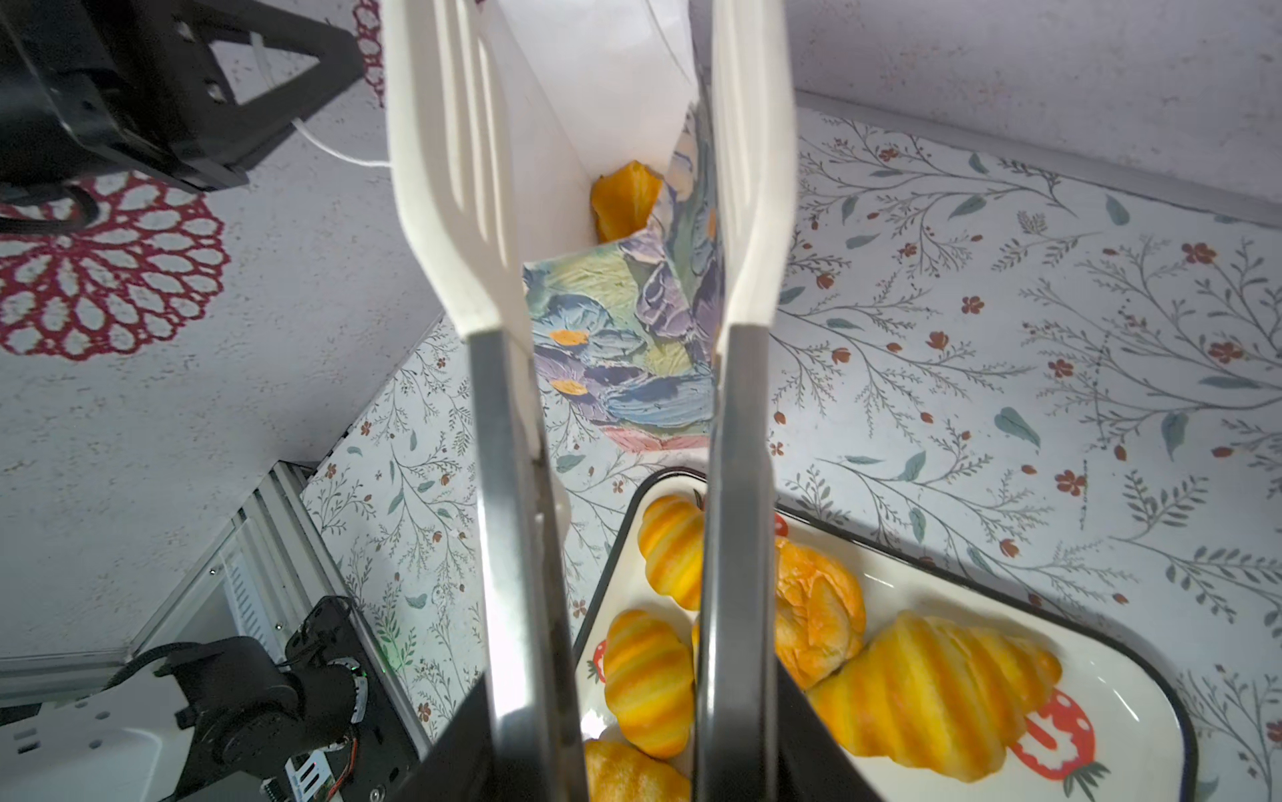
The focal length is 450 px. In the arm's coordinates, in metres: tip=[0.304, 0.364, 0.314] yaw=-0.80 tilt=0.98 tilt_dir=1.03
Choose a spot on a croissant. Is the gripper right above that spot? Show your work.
Croissant: at (932, 700)
Where the gripper would land: (631, 646)
Gap right in the picture ≈ 0.092 m
Gap up in the picture ≈ -0.030 m
Picture right, in the arm's axes = (cos(yaw), sin(yaw)) = (cos(-0.80), sin(-0.80)) = (0.697, -0.717)
Picture up, in the arm's axes = (-sin(yaw), cos(yaw)) = (0.717, 0.697)
Move = gap right · picture right + gap up · picture up = 0.092 · (0.697, -0.717) + (-0.030) · (0.717, 0.697) = (0.043, -0.087) m
Goal = tip + move = (0.304, 0.364) + (0.043, -0.087) = (0.347, 0.277) m
Distance to move = √(0.043² + (-0.087)²) = 0.097 m
Lined up (within 0.02 m)? 0.097 ≥ 0.02, so no
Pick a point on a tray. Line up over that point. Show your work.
Tray: at (1115, 747)
Where the gripper would land: (631, 646)
Gap right in the picture ≈ 0.187 m
Gap up in the picture ≈ -0.055 m
Picture right, in the arm's axes = (cos(yaw), sin(yaw)) = (cos(-0.80), sin(-0.80)) = (0.697, -0.717)
Picture up, in the arm's axes = (-sin(yaw), cos(yaw)) = (0.717, 0.697)
Move = gap right · picture right + gap up · picture up = 0.187 · (0.697, -0.717) + (-0.055) · (0.717, 0.697) = (0.091, -0.172) m
Goal = tip + move = (0.304, 0.364) + (0.091, -0.172) = (0.395, 0.192) m
Distance to move = √(0.091² + (-0.172)²) = 0.195 m
Already lined up (within 0.02 m)? 0.195 ≥ 0.02, so no
